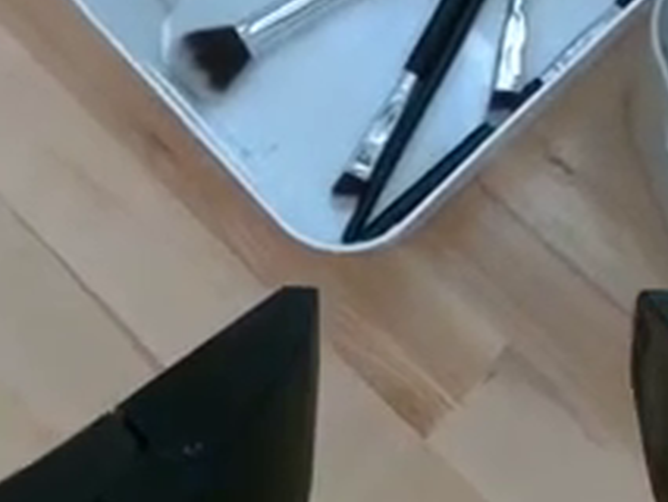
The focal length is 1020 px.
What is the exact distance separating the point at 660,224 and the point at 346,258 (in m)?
0.110

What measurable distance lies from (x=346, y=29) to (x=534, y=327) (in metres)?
0.125

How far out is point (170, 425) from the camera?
2.93 inches

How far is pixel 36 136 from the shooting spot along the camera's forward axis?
37.6 centimetres

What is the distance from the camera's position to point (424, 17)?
1.191 feet

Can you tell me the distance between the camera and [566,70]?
0.927 ft

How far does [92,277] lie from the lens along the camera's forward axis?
1.206 ft

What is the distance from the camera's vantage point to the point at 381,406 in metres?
0.353

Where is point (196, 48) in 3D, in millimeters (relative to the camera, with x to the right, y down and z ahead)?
(-48, -71, 354)

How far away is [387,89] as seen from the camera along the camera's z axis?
361mm

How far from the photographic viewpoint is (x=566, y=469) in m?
0.345

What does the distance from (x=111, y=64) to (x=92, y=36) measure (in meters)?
0.014

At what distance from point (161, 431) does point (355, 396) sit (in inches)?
11.15

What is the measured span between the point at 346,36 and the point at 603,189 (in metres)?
0.107

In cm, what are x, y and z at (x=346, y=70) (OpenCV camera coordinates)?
(0.5, -6.5, 36.3)

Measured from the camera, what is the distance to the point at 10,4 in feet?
1.259

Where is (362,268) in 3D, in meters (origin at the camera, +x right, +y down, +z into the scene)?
(0.010, 0.005, 0.359)

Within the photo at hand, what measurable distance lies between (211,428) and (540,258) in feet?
0.956
